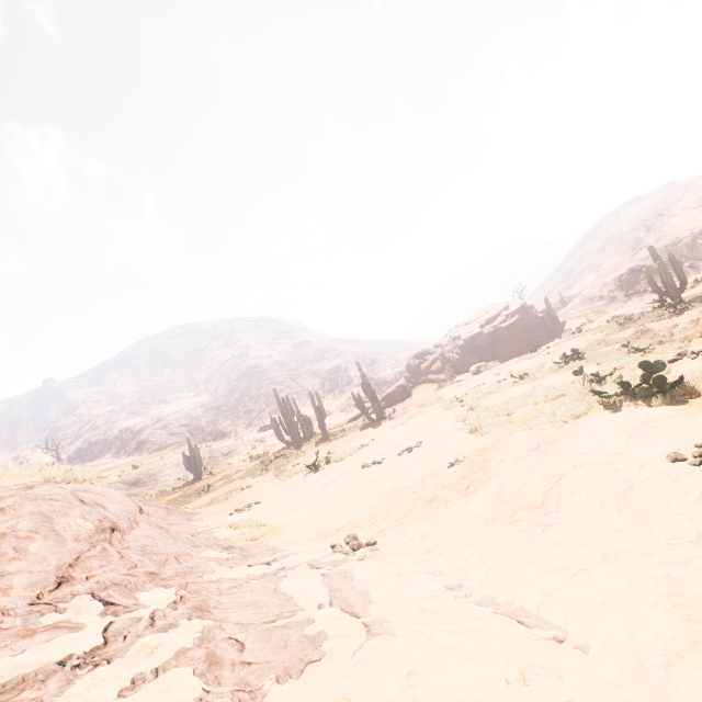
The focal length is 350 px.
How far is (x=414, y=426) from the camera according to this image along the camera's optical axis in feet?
43.6

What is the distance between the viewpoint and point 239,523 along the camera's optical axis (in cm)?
664

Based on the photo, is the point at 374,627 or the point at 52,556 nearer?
the point at 374,627

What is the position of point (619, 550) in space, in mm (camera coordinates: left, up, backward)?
(-1931, -1433, -2527)

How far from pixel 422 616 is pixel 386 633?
0.32 meters

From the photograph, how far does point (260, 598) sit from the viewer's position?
2.39m

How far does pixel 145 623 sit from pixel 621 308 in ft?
128

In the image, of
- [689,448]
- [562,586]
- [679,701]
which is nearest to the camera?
[679,701]

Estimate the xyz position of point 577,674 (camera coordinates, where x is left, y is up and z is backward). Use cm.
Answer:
(-96, -137, -149)

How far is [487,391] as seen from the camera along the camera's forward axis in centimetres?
1377

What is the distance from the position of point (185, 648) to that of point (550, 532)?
2966 mm

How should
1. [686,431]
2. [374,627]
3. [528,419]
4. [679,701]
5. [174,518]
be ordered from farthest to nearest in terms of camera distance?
[174,518] → [528,419] → [686,431] → [374,627] → [679,701]

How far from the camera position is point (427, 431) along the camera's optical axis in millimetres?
11000

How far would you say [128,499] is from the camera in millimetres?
4301

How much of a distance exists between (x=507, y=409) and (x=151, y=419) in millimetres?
73444

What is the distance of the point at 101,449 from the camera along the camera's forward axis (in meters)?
62.1

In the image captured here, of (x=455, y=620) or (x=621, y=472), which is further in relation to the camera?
(x=621, y=472)

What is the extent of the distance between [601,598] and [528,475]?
2706mm

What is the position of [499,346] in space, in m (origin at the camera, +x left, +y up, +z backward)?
(-11.65, 0.39, -27.52)

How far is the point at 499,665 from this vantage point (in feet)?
5.11

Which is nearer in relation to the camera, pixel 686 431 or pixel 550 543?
pixel 550 543

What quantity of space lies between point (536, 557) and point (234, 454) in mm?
42401

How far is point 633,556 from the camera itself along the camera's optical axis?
2.45 m
